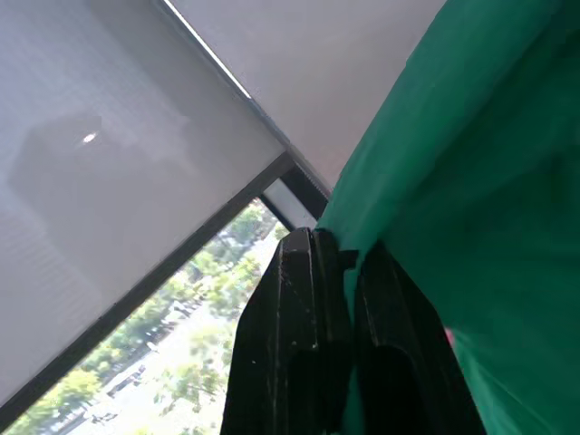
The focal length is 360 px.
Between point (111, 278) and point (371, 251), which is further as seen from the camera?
point (111, 278)

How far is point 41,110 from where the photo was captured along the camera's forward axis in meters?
0.534

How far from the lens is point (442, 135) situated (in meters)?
0.067

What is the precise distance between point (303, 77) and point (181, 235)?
33.8cm

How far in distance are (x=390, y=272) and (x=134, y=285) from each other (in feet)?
2.061

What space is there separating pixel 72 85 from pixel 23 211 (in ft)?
0.681

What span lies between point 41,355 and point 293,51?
2.080 ft

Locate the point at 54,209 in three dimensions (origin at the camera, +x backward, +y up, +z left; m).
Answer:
(-0.556, 0.009, 0.370)

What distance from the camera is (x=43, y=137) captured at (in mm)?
538

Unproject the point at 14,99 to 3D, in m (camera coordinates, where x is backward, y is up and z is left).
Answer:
(-0.520, 0.171, 0.406)

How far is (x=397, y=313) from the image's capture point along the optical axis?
6.4cm

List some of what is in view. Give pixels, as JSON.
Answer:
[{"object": "shorts", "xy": [471, 181]}]

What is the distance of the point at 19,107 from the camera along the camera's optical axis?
523 mm

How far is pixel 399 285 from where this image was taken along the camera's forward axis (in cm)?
6.8

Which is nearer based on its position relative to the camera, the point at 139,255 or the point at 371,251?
the point at 371,251

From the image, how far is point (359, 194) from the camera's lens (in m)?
0.079

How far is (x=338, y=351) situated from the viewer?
2.39 inches
